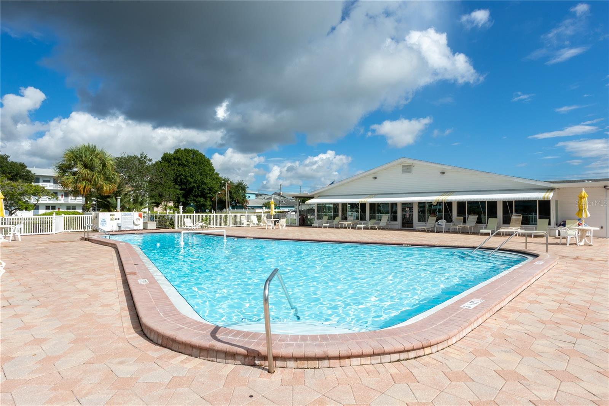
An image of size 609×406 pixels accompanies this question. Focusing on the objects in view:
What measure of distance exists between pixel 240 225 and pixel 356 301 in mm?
21534

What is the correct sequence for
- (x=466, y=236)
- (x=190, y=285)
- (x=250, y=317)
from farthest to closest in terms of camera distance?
(x=466, y=236)
(x=190, y=285)
(x=250, y=317)

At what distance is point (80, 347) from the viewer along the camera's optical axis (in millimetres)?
3693

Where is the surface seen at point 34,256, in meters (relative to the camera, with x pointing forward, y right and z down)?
(10.86, -9.47, 1.87)

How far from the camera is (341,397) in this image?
2.69 meters

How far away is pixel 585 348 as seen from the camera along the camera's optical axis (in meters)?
3.64

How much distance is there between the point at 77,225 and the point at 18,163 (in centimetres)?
4127

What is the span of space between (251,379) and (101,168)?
86.3 ft

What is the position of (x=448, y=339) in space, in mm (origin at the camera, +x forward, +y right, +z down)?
(3719, 1725, 1638)

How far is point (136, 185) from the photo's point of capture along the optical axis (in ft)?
116

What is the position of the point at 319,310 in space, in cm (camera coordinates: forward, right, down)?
(665, 31, 232)

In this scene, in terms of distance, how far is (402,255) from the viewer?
41.3 feet

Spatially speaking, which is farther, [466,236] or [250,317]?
[466,236]

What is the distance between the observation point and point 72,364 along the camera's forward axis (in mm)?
3281

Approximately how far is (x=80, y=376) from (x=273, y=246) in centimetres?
1260

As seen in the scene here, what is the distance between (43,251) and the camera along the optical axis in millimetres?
11977

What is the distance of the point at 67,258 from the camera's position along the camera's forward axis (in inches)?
407

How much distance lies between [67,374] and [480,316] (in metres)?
5.07

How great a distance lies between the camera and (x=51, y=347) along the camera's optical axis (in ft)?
12.1

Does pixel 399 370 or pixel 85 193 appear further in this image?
pixel 85 193

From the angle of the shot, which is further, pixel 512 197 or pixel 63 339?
pixel 512 197

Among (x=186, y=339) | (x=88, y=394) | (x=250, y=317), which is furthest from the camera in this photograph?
(x=250, y=317)

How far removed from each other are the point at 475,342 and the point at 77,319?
5587 mm
